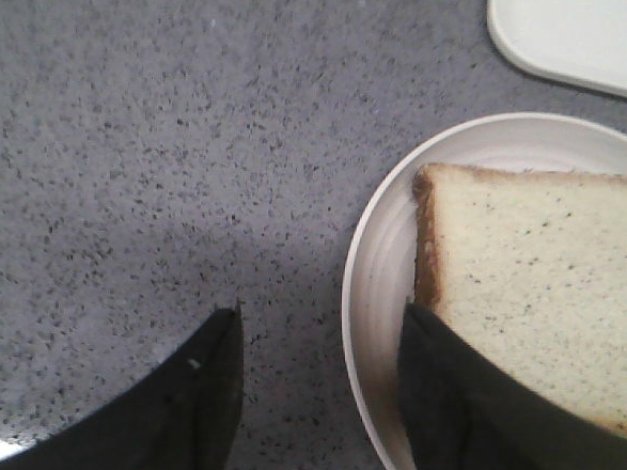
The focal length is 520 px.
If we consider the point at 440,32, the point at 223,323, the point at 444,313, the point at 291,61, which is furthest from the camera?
the point at 440,32

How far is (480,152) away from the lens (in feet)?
0.836

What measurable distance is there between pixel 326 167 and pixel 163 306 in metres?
0.098

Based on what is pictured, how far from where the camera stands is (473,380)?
0.083 meters

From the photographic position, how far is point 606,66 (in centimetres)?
29.7

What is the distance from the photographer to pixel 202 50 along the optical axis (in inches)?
10.37

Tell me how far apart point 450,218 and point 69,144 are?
0.170 m

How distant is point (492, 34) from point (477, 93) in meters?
0.034

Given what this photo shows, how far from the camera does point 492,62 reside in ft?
0.947

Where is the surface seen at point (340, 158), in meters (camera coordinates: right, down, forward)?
(0.013, -0.038, 0.256)

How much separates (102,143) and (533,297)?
195 mm

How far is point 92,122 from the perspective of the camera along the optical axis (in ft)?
0.796

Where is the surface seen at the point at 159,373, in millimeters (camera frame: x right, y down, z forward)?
(-25, 23, 88)

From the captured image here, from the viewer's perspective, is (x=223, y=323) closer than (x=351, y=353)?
Yes

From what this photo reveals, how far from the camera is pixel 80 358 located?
21.2 cm

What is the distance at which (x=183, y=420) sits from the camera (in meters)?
0.080

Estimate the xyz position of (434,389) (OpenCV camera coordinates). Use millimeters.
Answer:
(21, 27, 93)

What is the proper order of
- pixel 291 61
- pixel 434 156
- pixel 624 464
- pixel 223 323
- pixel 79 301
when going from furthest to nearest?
pixel 291 61
pixel 434 156
pixel 79 301
pixel 223 323
pixel 624 464

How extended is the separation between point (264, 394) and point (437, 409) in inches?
5.44

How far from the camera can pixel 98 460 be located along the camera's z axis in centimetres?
6.6

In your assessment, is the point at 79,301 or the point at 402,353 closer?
the point at 402,353

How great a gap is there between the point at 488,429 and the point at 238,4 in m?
0.260

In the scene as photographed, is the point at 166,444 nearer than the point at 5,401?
Yes
